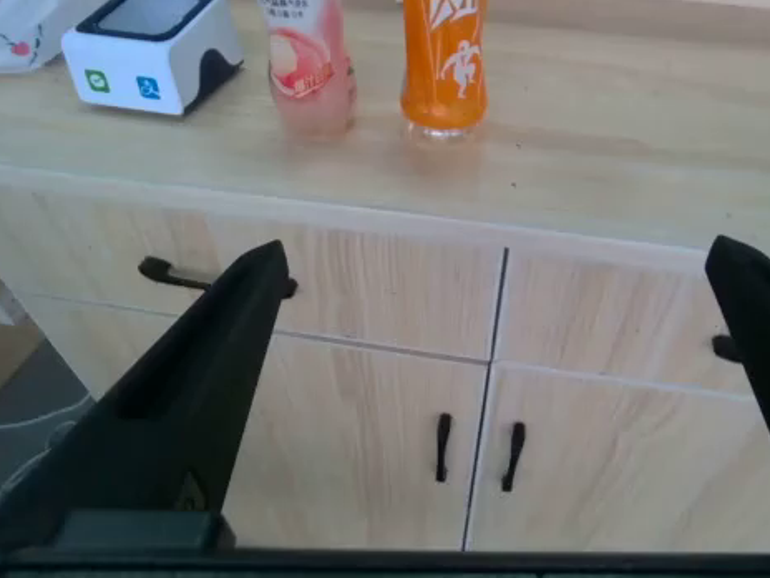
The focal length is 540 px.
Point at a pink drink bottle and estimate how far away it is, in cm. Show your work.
Pixel: (306, 55)
Endpoints: (270, 62), (347, 50)
Apparent size = √((347 - 270)² + (62 - 50)²) = 78 px
Real size ≈ 5.6 cm
Distance = focal length × real size / apparent size = 540 × 5.6 / 78 = 38.8 cm
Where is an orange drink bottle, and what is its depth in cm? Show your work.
Pixel: (442, 55)
Endpoints: (405, 60), (483, 60)
Apparent size = 483 - 405 = 78 px
Real size ≈ 5.7 cm
Distance = focal length × real size / apparent size = 540 × 5.7 / 78 = 39.5 cm
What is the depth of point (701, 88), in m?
0.51
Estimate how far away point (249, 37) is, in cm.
56.5
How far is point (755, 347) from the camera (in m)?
0.10
